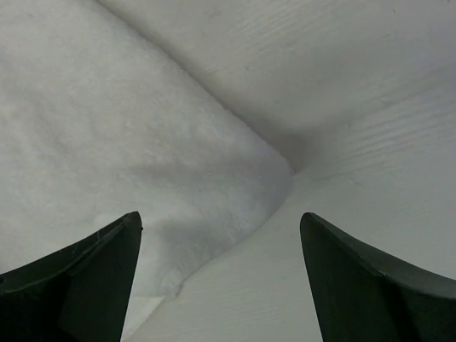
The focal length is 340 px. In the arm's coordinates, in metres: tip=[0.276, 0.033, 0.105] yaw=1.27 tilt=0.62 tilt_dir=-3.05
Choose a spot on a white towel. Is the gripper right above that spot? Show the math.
White towel: pixel (77, 129)
Spot straight below the gripper: (257, 165)
Gap right in the picture ≈ -0.143 m
Gap up in the picture ≈ 0.021 m
Picture right, in the arm's axes = (cos(yaw), sin(yaw)) = (cos(1.27), sin(1.27)) = (0.296, 0.955)
Picture up, in the arm's axes = (-sin(yaw), cos(yaw)) = (-0.955, 0.296)
Move = gap right × picture right + gap up × picture up = -0.143 × (0.296, 0.955) + 0.021 × (-0.955, 0.296) = (-0.062, -0.130) m
Target = tip + move = (0.276, 0.033) + (-0.062, -0.130) = (0.214, -0.097) m
Length of the move = √((-0.062)² + (-0.130)²) = 0.144 m
Lined up (within 0.02 m)? 0.144 ≥ 0.02, so no
